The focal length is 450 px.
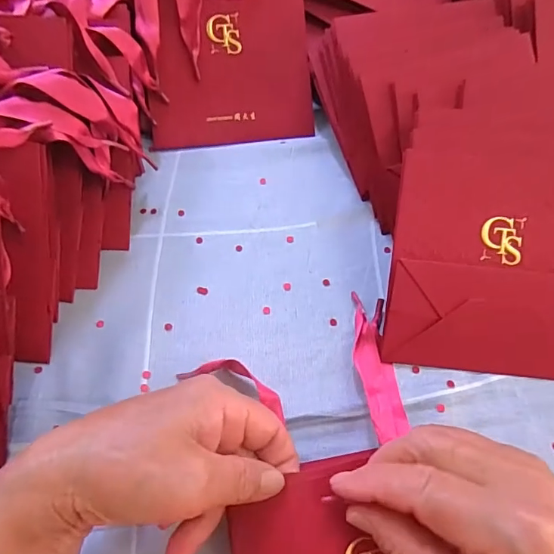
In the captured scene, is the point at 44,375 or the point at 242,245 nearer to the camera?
the point at 44,375

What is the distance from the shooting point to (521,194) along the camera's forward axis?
0.307m

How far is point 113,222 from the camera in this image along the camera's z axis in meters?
0.337

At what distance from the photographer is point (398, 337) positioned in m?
0.293

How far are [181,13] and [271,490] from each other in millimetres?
367

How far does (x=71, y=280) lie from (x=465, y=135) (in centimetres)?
29.6

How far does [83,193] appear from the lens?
0.320 meters

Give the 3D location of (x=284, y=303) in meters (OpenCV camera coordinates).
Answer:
(0.005, 0.019, 0.322)

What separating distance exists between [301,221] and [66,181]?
0.565 feet

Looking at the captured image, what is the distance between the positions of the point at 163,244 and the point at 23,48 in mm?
159

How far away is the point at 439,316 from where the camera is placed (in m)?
0.292

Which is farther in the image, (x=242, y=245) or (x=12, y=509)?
(x=242, y=245)

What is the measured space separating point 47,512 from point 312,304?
0.670 ft

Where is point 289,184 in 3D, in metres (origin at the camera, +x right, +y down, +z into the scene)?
(0.010, -0.077, 0.380)

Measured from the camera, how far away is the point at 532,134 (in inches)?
12.99

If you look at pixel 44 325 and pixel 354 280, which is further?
pixel 354 280

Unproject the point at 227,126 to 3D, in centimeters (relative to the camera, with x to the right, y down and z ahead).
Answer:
(-4.3, -13.0, 40.0)

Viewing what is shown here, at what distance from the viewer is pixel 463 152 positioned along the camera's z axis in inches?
12.62

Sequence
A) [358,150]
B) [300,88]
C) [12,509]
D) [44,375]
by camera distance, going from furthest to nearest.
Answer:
[300,88]
[358,150]
[44,375]
[12,509]

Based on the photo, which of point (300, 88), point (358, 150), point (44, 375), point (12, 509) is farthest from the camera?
point (300, 88)

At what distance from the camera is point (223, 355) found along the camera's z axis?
301 mm

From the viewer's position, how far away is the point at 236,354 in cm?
30.2

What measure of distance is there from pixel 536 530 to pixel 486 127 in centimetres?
26.8
